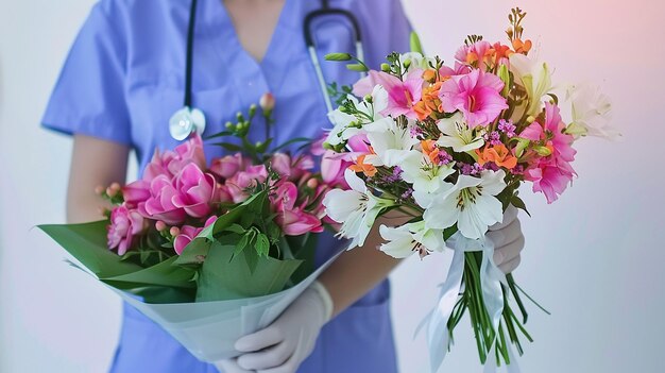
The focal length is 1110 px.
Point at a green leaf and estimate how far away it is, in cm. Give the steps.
Location: (240, 274)
Opposite edges: (199, 276), (300, 265)
Apparent size = sqrt((300 - 199)^2 + (276 - 265)^2) = 102 px
Physical size ≈ 11.7 cm
Depth = focal length * physical size / apparent size = 1110 * 11.7 / 102 = 127.3 cm
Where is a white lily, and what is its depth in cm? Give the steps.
Location: (469, 204)
Opposite edges: (427, 225), (505, 186)
Apparent size = sqrt((505 - 427)^2 + (225 - 186)^2) = 87 px
Physical size ≈ 8.8 cm
Depth = focal length * physical size / apparent size = 1110 * 8.8 / 87 = 112.3 cm
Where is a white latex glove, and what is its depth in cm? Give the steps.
Location: (507, 240)
Opposite edges: (506, 273), (510, 205)
Apparent size = sqrt((510 - 506)^2 + (273 - 205)^2) = 68 px
Physical size ≈ 7.9 cm
Depth = focal length * physical size / apparent size = 1110 * 7.9 / 68 = 129.0 cm
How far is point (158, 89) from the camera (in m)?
1.501
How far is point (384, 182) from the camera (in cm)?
118.4
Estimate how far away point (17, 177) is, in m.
1.774
